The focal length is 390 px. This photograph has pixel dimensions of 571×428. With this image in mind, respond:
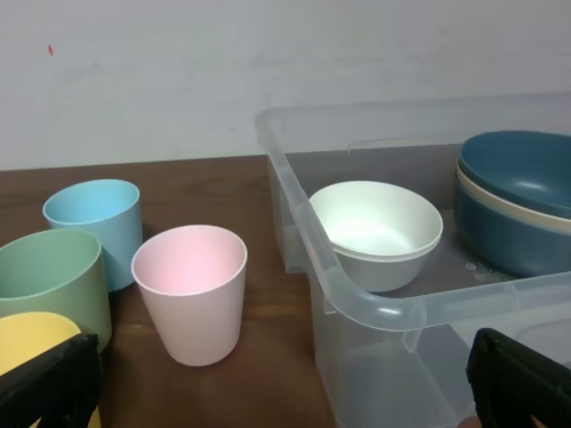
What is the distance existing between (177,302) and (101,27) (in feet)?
1.366

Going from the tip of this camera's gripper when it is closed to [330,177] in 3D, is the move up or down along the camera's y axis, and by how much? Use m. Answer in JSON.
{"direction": "up", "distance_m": 0.071}

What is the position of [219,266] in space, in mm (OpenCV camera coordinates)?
(-51, 40, 294)

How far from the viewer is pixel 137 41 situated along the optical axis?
492mm

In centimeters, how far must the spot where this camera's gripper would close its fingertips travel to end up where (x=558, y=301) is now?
13.5

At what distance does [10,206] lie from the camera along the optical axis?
1.546 feet

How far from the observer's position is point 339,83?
55.5 cm

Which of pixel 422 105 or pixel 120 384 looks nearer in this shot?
pixel 120 384

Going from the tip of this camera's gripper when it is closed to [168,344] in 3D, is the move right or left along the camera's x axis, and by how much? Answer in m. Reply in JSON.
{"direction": "left", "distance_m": 0.081}

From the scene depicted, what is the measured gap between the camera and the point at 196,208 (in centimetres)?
46.8

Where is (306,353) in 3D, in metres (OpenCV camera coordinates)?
(0.015, 0.105, 0.291)

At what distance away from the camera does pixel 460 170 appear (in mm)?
343

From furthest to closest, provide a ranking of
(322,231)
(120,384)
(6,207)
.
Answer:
(6,207)
(120,384)
(322,231)

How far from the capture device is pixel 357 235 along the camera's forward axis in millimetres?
392

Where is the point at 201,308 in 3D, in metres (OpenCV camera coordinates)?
(-0.053, 0.059, 0.240)

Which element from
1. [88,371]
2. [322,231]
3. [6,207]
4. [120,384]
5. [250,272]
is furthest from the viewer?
[6,207]

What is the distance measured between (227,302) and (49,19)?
1.471ft

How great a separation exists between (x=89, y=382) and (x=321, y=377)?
0.681 feet

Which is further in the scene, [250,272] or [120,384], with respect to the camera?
[250,272]

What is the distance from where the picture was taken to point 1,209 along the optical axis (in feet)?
1.519

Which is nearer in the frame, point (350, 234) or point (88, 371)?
point (88, 371)

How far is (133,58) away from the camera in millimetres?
504

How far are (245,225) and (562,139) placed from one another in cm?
33.4

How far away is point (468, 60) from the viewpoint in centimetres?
56.1

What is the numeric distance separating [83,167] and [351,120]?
1.350 ft

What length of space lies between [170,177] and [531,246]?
43.3cm

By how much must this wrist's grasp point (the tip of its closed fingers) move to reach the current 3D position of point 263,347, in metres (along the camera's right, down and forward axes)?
(-0.014, 0.068, 0.200)
